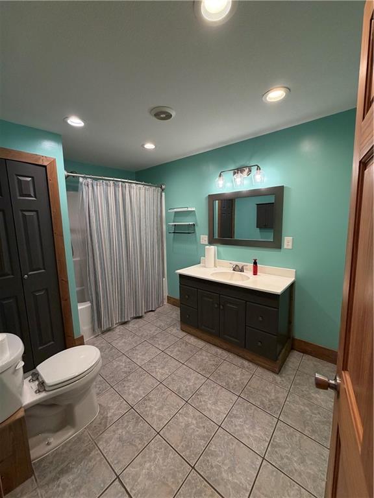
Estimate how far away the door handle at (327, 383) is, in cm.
67.1
